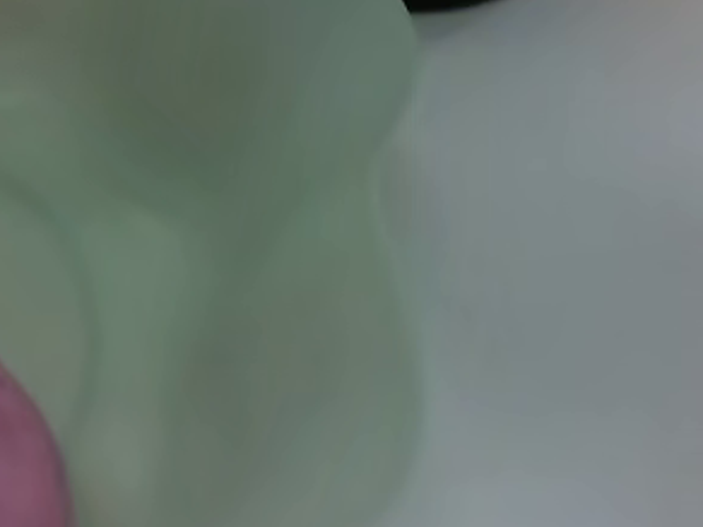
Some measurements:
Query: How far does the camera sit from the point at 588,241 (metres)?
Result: In camera coordinates, the point at 588,241 has a depth of 0.279 meters.
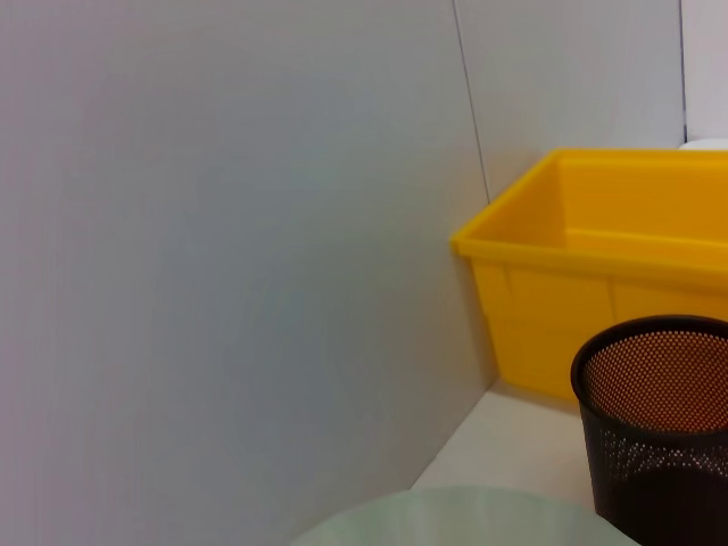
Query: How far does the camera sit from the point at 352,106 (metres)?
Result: In camera coordinates, the point at 352,106 has a depth of 0.339 meters.
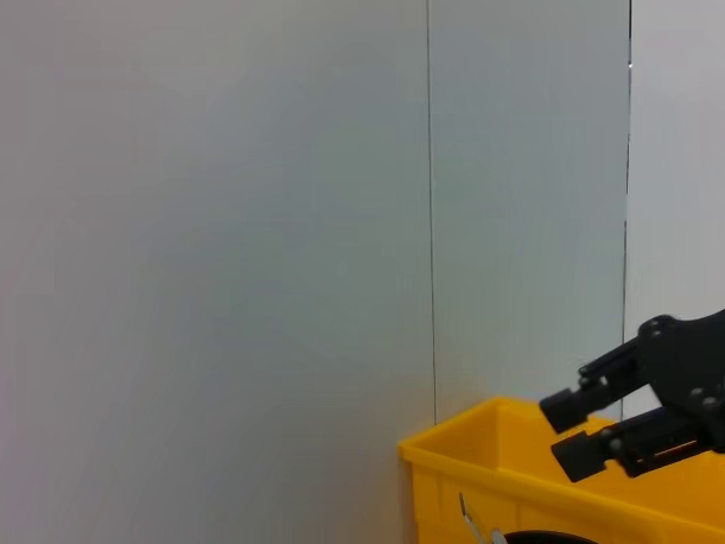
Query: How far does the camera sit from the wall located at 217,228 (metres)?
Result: In camera coordinates, the wall located at 217,228 has a depth of 0.385 meters.
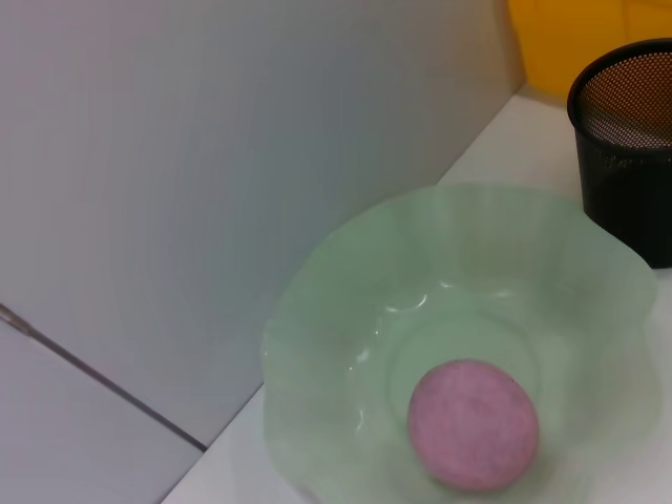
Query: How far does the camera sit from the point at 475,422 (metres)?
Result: In camera coordinates, the point at 475,422 has a depth of 0.310 meters.
